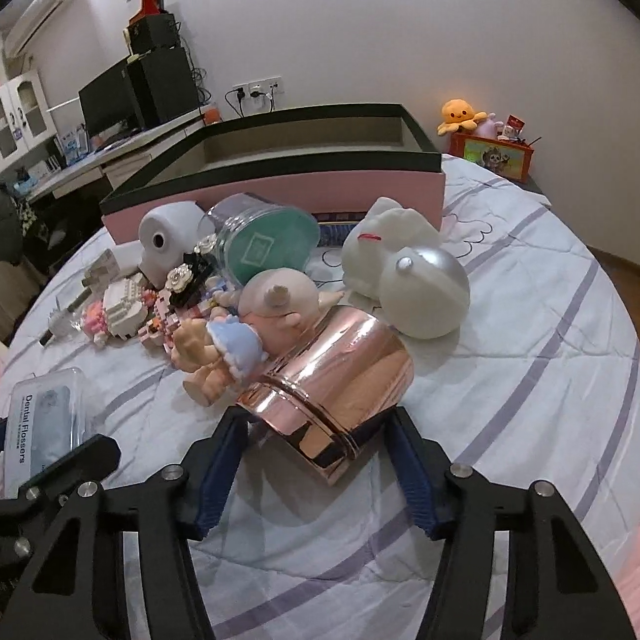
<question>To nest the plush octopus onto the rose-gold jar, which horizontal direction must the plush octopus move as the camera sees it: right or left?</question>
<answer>Left.</answer>
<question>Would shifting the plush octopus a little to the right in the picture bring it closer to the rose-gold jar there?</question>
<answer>No.</answer>
